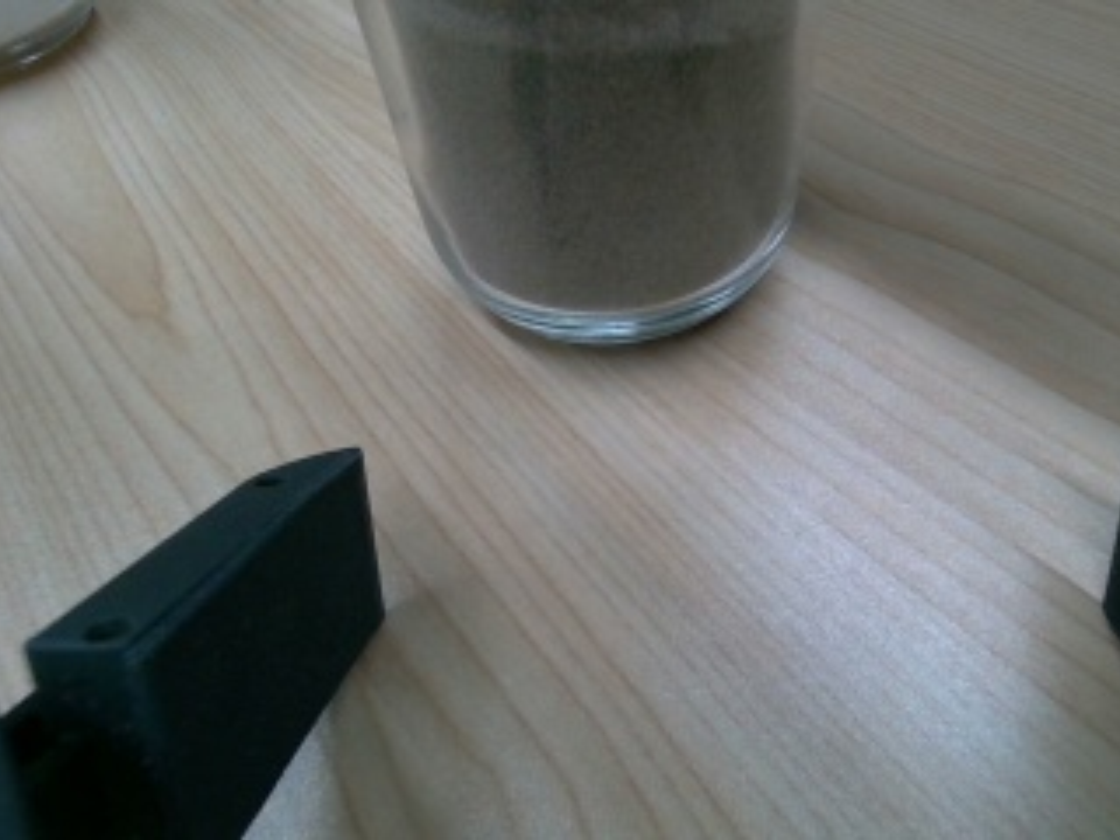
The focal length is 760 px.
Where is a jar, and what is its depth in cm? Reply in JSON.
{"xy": [596, 113], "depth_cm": 11.0}
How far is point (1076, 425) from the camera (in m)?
0.138
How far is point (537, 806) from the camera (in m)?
0.098
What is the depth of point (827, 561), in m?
0.120
